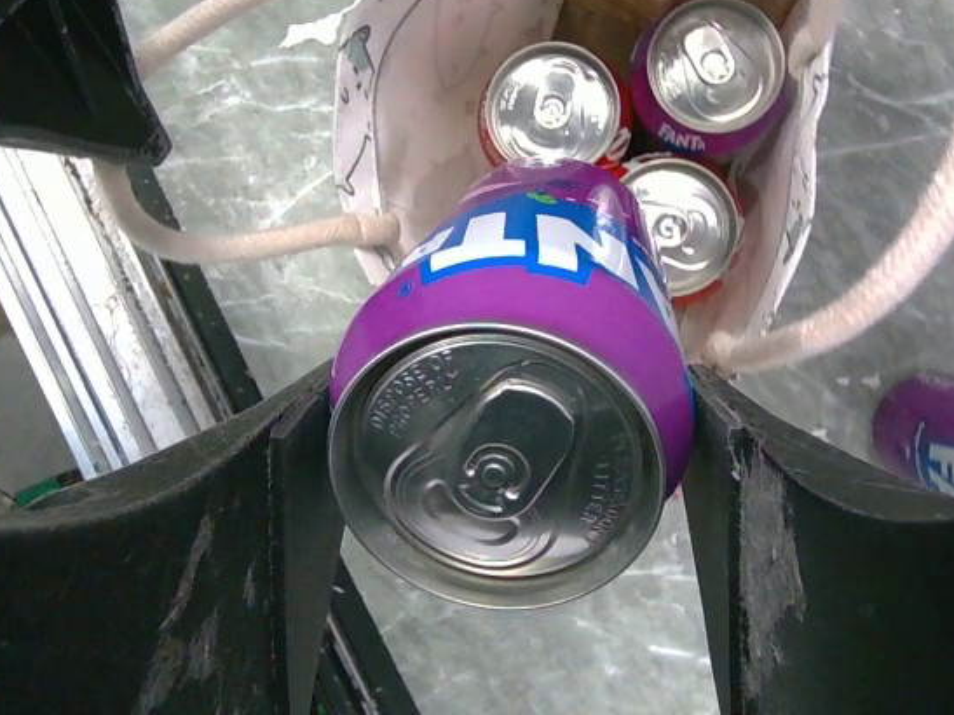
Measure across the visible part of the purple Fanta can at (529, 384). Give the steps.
Physical size ~ 5.9 cm
Opposite edges: (332, 384), (689, 384)
Size in pixels = 689 - 332 = 357 px
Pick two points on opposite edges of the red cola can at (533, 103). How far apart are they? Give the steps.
Physical size ~ 6.1 cm
Opposite edges: (481, 99), (630, 112)
Size in pixels = sqrt((630 - 481)**2 + (112 - 99)**2) = 150 px
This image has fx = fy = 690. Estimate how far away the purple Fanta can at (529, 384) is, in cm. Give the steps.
Distance from the camera = focal length * physical size / size in pixels = 690 * 5.9 / 357 = 11.4 cm
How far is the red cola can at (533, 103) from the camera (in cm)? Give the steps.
Distance from the camera = focal length * physical size / size in pixels = 690 * 6.1 / 150 = 28.1 cm
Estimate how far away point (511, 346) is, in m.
0.101
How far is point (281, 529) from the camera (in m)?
0.092
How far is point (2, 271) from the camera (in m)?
0.408
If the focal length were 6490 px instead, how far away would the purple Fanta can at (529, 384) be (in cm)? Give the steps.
Distance from the camera = focal length * physical size / size in pixels = 6490 * 5.9 / 357 = 107.3 cm
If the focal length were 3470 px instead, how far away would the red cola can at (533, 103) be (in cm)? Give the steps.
Distance from the camera = focal length * physical size / size in pixels = 3470 * 6.1 / 150 = 141.1 cm
